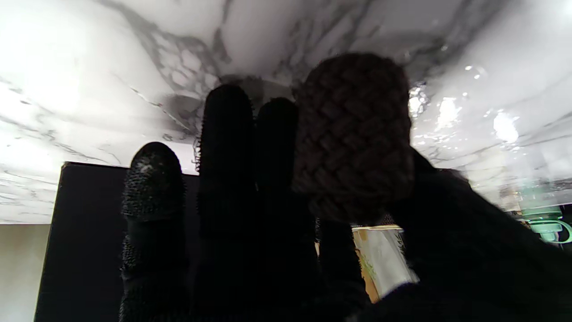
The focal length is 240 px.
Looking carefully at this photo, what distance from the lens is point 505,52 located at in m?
0.08

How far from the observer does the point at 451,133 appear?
137 mm

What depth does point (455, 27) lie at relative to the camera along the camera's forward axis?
0.218ft

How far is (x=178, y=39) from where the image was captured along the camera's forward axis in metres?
0.07

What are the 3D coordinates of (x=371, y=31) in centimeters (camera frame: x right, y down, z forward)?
(2.5, -3.6, 6.7)

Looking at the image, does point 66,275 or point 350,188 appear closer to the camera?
point 350,188

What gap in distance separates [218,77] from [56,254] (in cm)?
13.5

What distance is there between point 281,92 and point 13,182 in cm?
21.5

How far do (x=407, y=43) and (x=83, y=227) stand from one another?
17.8 centimetres

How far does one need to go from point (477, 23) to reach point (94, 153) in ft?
0.57

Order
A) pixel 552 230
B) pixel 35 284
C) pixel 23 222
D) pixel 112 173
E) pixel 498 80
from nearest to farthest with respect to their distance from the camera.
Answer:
pixel 498 80 → pixel 112 173 → pixel 23 222 → pixel 35 284 → pixel 552 230

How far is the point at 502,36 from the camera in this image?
70mm

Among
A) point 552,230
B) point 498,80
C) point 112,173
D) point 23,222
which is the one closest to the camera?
point 498,80

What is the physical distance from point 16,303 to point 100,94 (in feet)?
1.93

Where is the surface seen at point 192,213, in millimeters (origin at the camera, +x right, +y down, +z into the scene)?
(-62, 35, 173)

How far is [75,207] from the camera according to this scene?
138 mm

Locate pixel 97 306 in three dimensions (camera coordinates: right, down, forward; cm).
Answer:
(-9.9, 7.7, 13.0)

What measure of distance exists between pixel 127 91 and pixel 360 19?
0.08 metres

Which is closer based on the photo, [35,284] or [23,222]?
[23,222]

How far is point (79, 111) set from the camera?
3.71 inches

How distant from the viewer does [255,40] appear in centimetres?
6.7

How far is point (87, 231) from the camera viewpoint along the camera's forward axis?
0.14m

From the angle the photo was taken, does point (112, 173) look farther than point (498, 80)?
Yes
